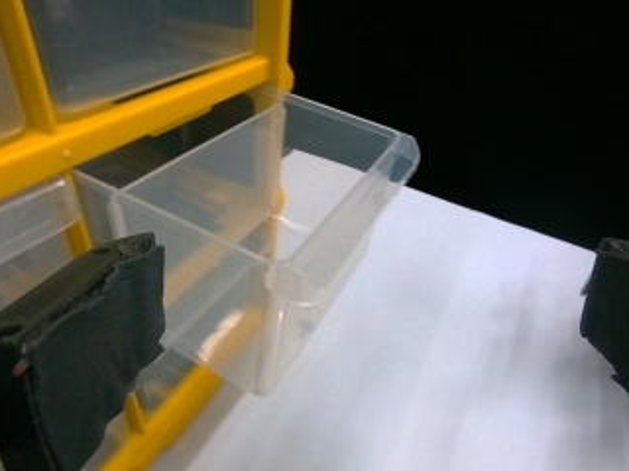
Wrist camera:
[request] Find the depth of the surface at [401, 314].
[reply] approximately 0.382 meters
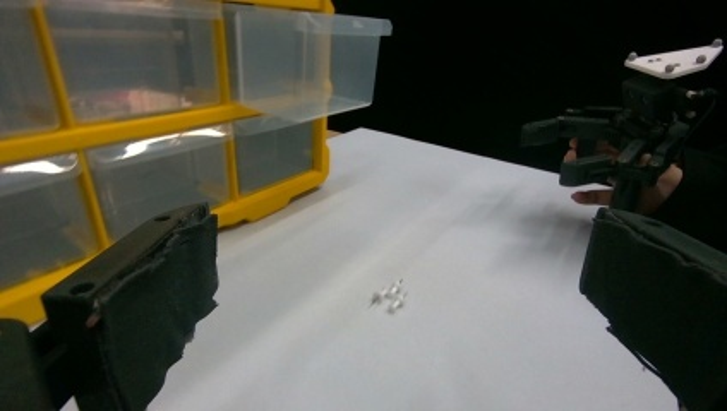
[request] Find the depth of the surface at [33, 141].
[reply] approximately 0.224 meters
